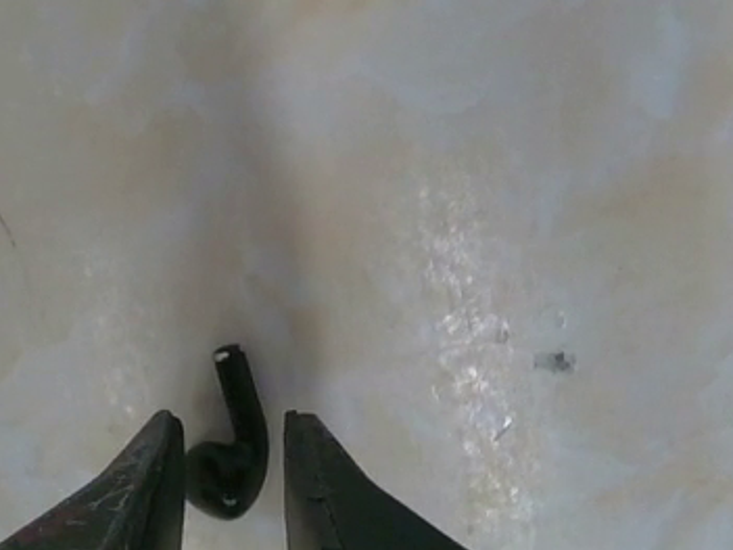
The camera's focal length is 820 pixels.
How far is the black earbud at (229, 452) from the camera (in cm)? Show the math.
Actual span ≈ 3.0 cm
Opposite edges: (212, 516), (251, 372)
Span in pixels = sqrt((251 - 212)^2 + (516 - 372)^2) = 149 px
Depth = focal length * actual span / span in pixels = 820 * 3.0 / 149 = 16.5 cm
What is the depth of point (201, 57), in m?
0.146
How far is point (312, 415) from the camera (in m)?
0.151
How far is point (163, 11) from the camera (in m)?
0.145
